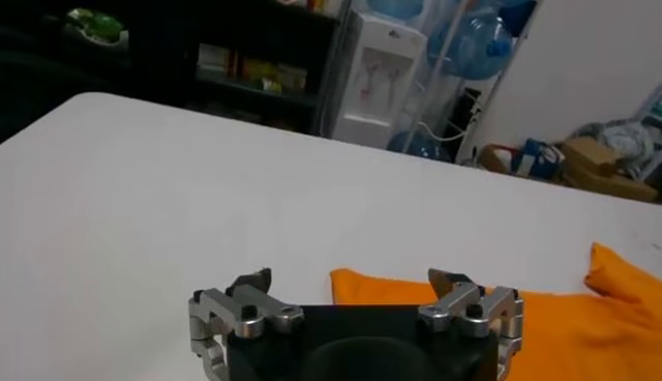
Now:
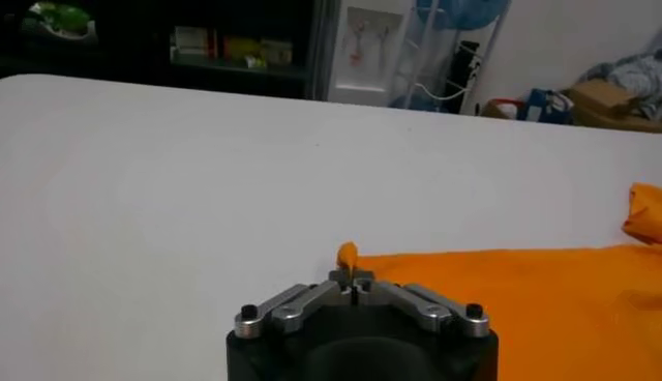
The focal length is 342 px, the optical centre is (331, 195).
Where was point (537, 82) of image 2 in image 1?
[533, 131]
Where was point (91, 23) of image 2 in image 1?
[124, 33]
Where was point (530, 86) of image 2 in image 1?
[525, 135]
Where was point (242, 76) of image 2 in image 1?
[257, 96]
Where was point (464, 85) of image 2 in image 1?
[464, 128]
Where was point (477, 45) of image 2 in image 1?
[479, 93]
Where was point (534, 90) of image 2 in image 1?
[529, 140]
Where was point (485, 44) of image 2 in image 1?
[487, 92]
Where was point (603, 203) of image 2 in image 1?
[569, 257]
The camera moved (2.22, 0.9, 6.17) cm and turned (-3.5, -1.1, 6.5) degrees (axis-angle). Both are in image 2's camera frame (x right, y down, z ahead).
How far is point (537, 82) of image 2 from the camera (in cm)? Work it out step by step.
Match in image 1: (533, 131)
Lens distortion: small
With the camera's turn undone = (533, 131) rotated by (3.5, 1.1, -6.5) degrees = (535, 85)
Shift in y = 85 - 82 = 3 px, too small to triangulate
Depth by eye ~ 205.2 cm
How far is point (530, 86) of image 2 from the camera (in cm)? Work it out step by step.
Match in image 1: (525, 135)
Lens distortion: small
With the camera's turn undone = (525, 135) rotated by (3.5, 1.1, -6.5) degrees = (527, 90)
Shift in y = 90 - 86 = 4 px, too small to triangulate
Depth by eye ~ 206.2 cm
